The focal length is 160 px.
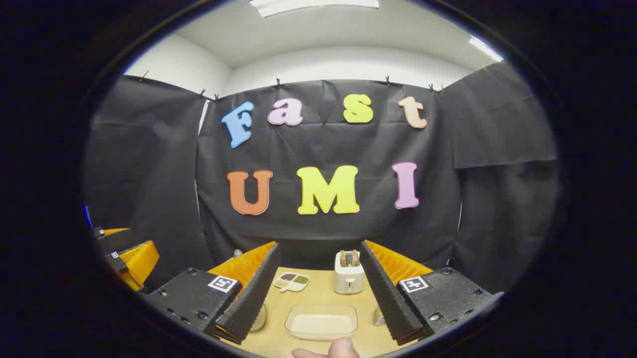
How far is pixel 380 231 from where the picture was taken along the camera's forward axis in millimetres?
852

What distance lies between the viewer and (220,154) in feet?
2.869

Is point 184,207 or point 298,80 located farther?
point 298,80

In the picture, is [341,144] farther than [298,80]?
No

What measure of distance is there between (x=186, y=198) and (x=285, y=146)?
75.8 cm

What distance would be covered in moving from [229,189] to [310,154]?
576 mm

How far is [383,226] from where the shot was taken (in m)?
0.852

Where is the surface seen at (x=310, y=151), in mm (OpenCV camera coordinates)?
(-53, -203, 928)

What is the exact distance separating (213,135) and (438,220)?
5.266 feet

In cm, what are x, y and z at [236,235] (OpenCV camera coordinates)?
(-53.6, 39.0, 88.0)

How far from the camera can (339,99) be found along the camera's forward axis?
93.1 centimetres

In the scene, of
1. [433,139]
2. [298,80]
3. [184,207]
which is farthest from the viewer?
[298,80]

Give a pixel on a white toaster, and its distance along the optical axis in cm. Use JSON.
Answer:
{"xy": [348, 278], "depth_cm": 50.3}

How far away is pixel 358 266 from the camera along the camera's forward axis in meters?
0.552

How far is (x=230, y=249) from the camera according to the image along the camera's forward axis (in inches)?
34.95

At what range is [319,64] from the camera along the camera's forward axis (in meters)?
1.094

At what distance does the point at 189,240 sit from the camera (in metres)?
0.719

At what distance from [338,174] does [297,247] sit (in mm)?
545
